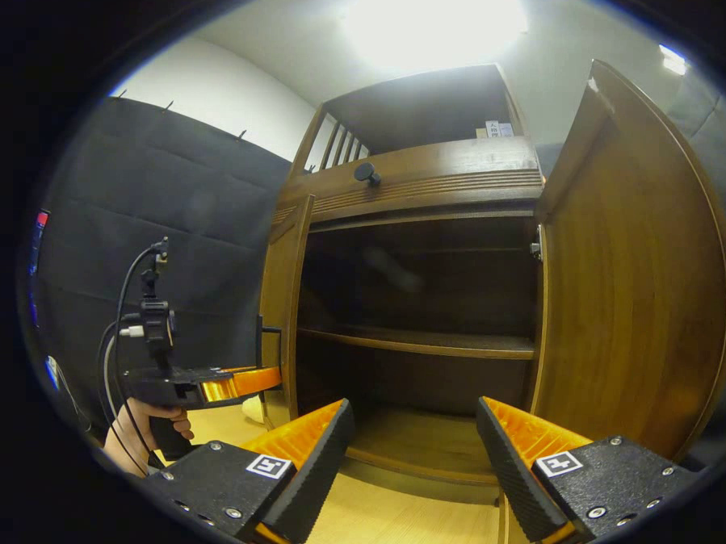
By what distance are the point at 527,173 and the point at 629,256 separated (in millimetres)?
291

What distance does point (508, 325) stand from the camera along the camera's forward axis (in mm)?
562

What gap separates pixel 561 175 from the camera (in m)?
0.17

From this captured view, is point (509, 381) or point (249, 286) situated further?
point (249, 286)

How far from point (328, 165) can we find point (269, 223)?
68.8cm

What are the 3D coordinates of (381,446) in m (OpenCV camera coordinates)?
(0.016, 0.380, 0.394)

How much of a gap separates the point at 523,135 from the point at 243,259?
1275 millimetres

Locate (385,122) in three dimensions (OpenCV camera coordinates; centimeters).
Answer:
(4.9, -60.3, 77.8)

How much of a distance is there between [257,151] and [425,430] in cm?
169.3

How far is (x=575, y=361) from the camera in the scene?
0.455 feet

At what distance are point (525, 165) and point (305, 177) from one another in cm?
46.3

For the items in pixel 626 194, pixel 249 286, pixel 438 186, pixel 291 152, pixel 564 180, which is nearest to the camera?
pixel 626 194

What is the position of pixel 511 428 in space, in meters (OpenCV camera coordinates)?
(0.067, 0.086, 0.087)

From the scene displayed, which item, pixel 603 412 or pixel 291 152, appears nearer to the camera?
pixel 603 412

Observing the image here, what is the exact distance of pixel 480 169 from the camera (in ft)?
1.12

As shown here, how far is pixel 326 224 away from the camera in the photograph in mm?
496

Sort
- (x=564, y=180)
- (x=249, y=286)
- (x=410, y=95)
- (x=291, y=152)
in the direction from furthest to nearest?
(x=291, y=152)
(x=249, y=286)
(x=410, y=95)
(x=564, y=180)

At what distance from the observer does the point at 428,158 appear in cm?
39.9

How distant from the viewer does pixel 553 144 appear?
874mm

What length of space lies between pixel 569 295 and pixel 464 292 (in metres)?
0.48

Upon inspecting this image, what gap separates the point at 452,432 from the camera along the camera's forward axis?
43.8 centimetres

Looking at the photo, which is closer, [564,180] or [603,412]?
[603,412]

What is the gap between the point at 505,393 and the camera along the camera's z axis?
0.54 metres
